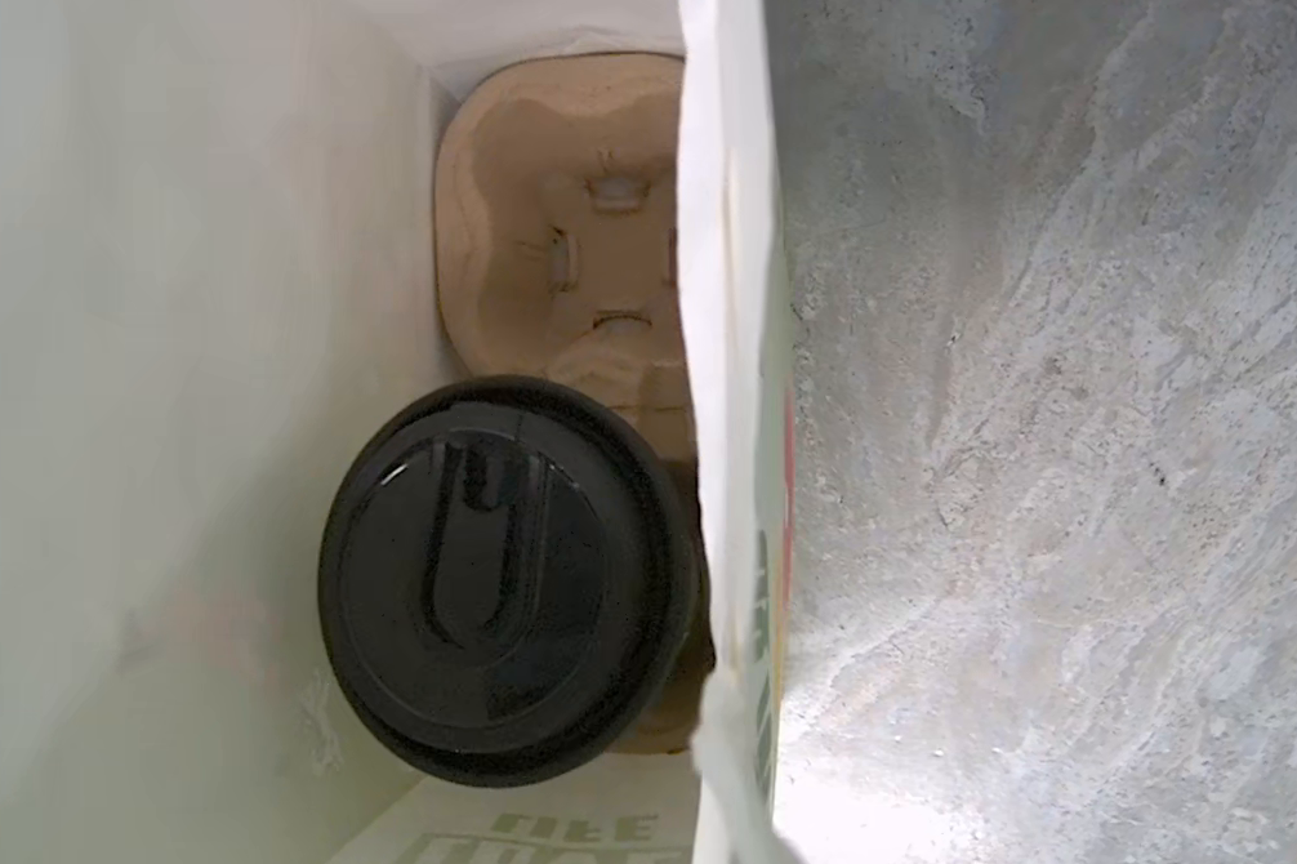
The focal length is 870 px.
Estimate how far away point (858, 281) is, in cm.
32.2
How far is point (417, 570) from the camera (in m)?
0.20
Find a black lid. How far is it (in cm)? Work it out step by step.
Location: (509, 543)
Edges: (415, 404), (591, 757)
Size in the image = √((591 - 415)² + (757 - 404)²) = 394 px
True size ≈ 8.6 cm
Depth = focal length × true size / size in the image = 870 × 8.6 / 394 = 19.0 cm
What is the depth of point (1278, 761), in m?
0.32
